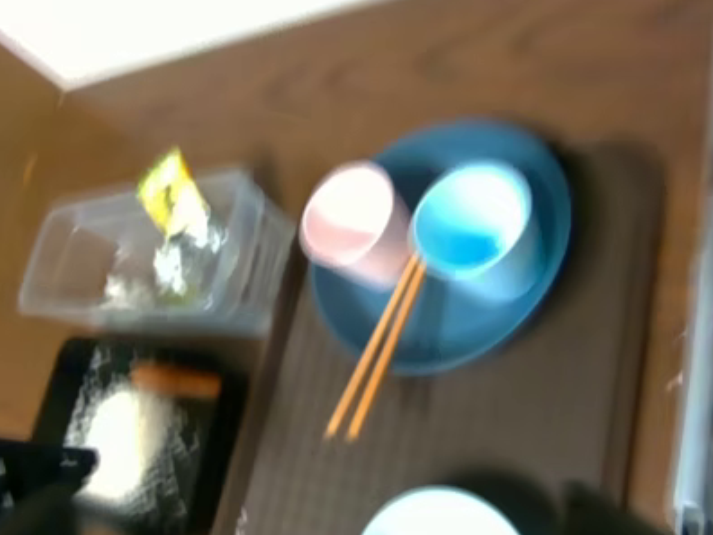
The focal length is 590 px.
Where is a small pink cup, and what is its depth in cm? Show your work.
Position in the image: (353, 226)
Opposite edges: (340, 271), (383, 172)
Size in the image = √((383 - 340)² + (271 - 172)²) = 108 px
Actual size ≈ 7.9 cm
Depth = focal length × actual size / size in the image = 590 × 7.9 / 108 = 43.2 cm
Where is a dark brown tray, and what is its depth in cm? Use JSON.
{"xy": [524, 415], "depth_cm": 40.1}
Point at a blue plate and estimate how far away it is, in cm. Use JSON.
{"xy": [458, 326], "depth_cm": 44.6}
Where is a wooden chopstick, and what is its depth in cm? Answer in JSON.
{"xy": [393, 317], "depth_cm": 43.6}
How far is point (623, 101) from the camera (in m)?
0.437
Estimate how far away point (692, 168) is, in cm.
39.3
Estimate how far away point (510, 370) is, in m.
0.417
